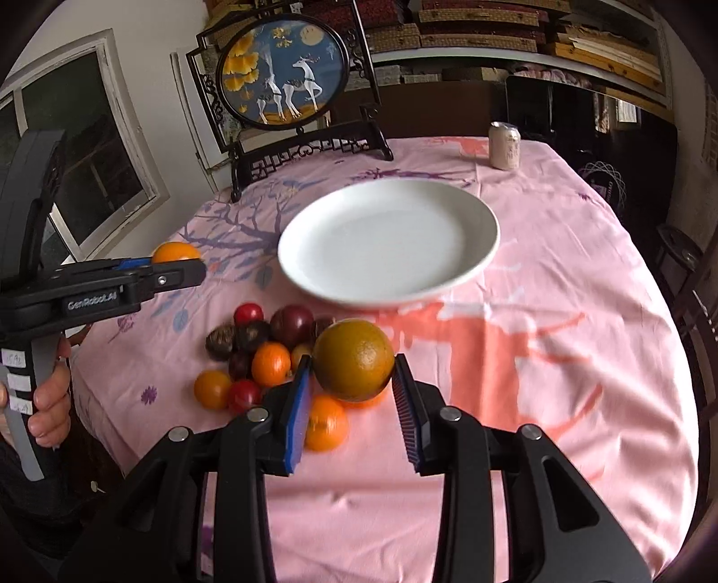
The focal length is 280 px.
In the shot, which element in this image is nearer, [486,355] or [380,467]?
[380,467]

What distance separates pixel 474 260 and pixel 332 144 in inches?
20.30

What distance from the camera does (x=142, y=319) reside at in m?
0.33

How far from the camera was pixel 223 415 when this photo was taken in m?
0.21

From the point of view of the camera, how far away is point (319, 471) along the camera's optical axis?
0.16m

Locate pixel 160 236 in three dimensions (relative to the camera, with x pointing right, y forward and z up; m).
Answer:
(-1.010, 1.152, 0.292)

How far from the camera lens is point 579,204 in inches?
12.28

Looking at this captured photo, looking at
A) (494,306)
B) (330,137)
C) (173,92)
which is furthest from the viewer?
(173,92)

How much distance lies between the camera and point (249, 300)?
0.31 meters

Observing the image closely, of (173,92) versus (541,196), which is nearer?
(541,196)

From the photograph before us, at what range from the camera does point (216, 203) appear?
614 millimetres

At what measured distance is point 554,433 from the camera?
5.47 inches

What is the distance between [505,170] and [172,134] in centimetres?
156.1

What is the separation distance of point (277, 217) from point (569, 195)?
0.50 metres

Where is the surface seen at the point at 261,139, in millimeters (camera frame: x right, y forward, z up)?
(-537, 1342, 878)

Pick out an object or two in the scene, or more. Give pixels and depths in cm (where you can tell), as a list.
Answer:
- pink drink can [504, 145]: 41.2 cm
- white plate [476, 250]
- framed round deer screen [282, 76]: 47.0 cm

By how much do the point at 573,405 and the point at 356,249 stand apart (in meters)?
0.28

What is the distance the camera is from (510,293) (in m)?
0.24
